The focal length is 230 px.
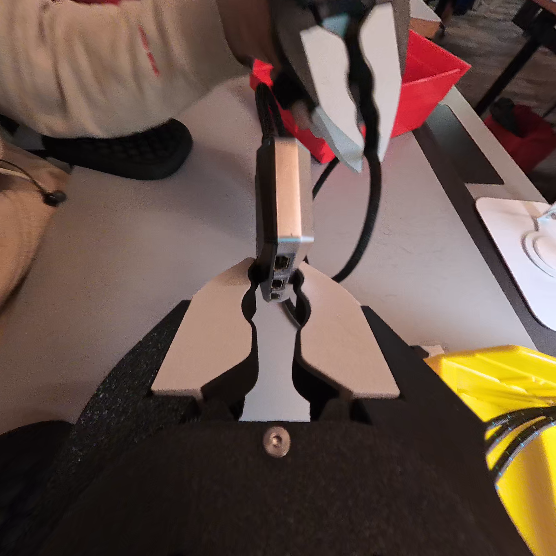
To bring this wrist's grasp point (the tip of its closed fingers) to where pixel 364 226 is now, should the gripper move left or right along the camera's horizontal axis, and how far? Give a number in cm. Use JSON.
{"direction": "right", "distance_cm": 6.6}

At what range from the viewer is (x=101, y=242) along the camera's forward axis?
26.6 centimetres

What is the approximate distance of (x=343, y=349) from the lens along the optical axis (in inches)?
2.96

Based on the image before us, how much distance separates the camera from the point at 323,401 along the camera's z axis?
0.232 feet

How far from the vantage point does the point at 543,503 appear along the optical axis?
0.204 meters

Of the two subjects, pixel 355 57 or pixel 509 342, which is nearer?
pixel 355 57

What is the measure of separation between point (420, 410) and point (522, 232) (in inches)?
18.52

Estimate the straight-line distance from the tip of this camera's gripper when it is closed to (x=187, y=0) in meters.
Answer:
0.248

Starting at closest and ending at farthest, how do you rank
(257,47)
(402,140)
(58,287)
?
(257,47), (58,287), (402,140)

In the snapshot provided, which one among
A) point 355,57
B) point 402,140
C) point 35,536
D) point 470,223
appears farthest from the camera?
point 402,140

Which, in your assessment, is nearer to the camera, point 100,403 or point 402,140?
point 100,403

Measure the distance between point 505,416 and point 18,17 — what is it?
0.583 m

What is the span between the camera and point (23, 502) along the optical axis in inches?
6.02

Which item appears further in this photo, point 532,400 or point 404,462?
point 532,400

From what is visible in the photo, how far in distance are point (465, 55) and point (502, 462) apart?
4.167m

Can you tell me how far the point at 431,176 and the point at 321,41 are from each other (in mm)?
351

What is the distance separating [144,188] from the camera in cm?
31.1

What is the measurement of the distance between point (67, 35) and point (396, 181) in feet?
1.447

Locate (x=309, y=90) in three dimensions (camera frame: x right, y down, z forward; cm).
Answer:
(2.1, -12.3, 15.3)

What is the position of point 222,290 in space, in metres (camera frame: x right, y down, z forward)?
(-0.024, 0.005, 0.101)

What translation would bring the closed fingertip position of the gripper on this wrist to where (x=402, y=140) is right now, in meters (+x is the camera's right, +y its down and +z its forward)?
(0.237, -0.254, 0.299)

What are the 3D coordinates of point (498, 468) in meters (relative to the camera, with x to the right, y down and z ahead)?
(0.173, 0.150, 0.184)

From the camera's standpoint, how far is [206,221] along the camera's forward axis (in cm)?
30.0

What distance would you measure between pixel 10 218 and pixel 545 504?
1.858 feet

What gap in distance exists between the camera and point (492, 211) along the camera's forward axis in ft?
1.235

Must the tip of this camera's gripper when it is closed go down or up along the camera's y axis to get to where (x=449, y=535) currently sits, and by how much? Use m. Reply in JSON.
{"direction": "down", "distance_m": 0.051}

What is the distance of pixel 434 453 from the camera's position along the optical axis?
0.052m
